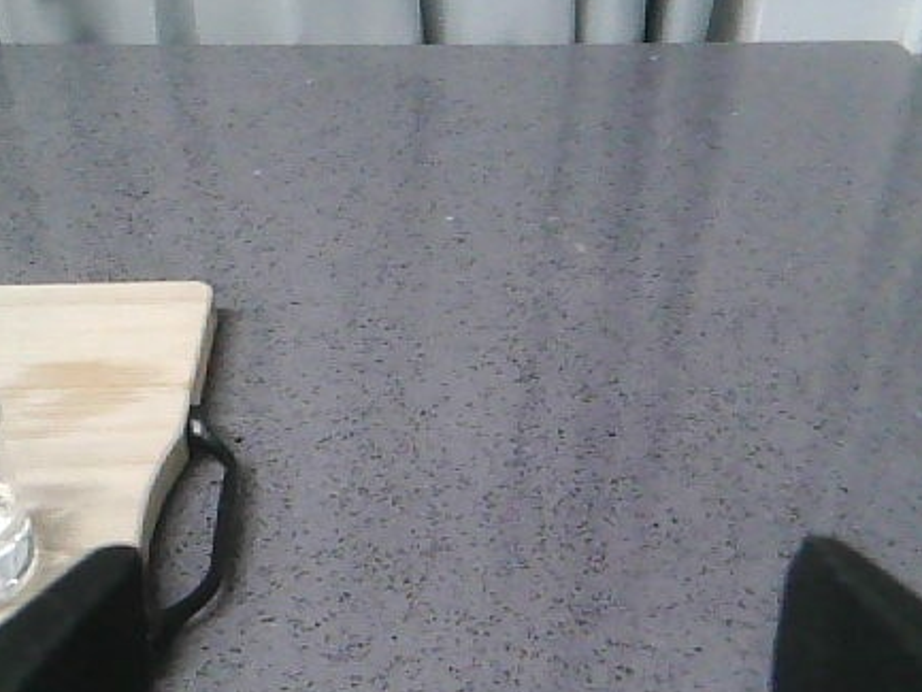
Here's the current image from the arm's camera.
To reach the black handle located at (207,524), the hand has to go left.
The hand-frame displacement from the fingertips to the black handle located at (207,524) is 0.095 m to the left, 0.125 m down and 0.227 m forward.
